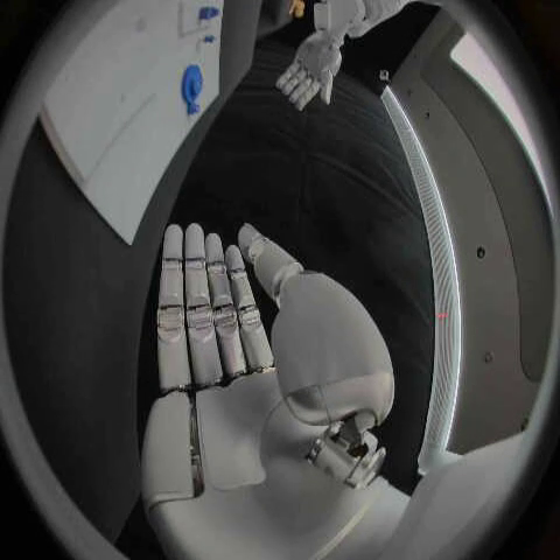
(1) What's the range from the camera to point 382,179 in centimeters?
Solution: about 105.2 cm
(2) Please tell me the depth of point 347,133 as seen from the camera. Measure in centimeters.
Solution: about 106.0 cm
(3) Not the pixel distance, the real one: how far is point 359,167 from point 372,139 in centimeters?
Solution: about 59.6 cm
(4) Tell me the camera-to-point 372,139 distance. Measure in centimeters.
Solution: about 117.8 cm
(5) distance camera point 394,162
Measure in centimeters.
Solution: about 120.9 cm
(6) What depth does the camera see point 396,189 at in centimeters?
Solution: about 109.0 cm
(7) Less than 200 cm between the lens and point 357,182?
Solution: yes
